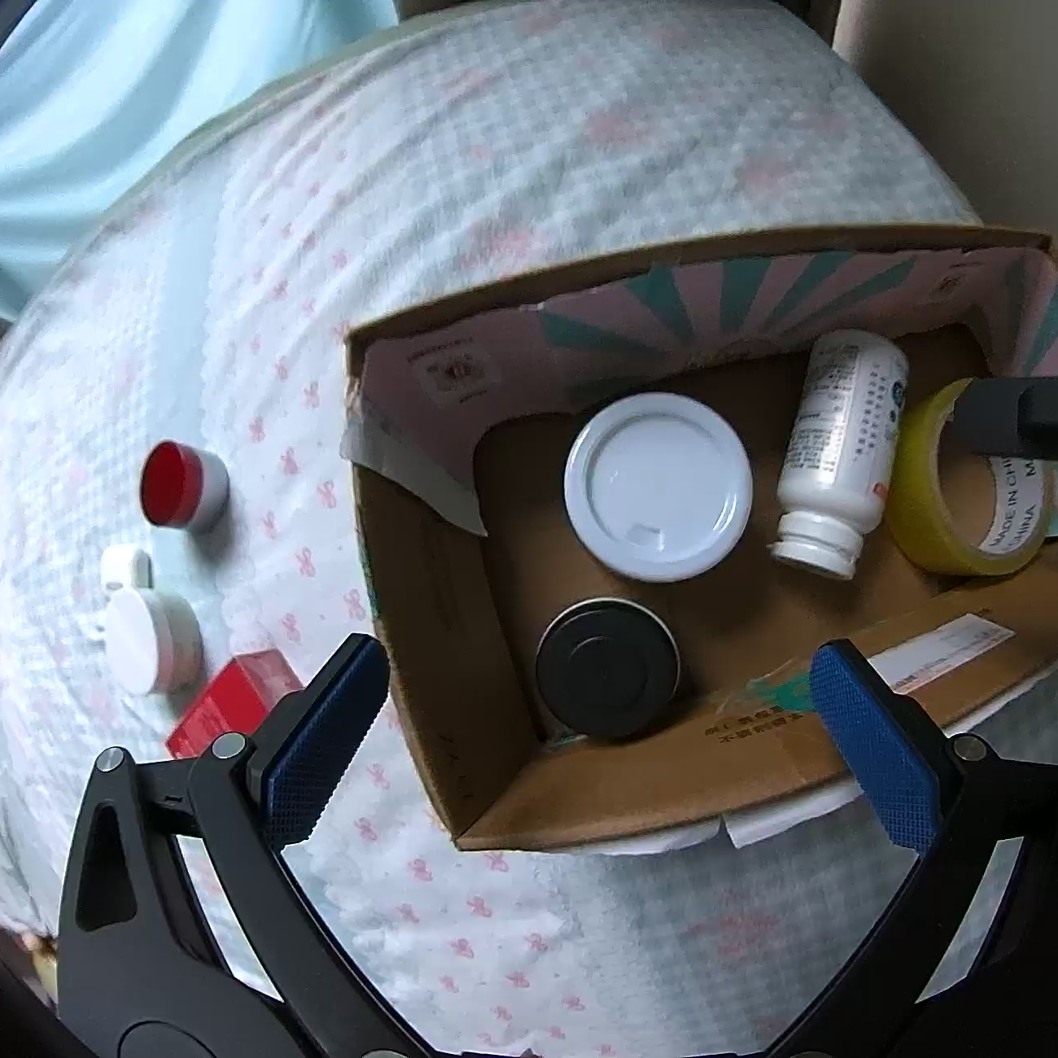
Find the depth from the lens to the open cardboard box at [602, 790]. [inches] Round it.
Depth: 6 inches.
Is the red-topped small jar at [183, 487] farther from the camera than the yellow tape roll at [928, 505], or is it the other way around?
the red-topped small jar
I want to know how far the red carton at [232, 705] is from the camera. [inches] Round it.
Around 8 inches.
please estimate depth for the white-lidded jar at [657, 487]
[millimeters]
Approximately 179 millimeters.
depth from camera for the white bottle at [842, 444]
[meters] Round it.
Approximately 0.19 meters.
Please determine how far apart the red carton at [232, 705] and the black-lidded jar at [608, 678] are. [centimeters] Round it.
It's about 20 centimeters.
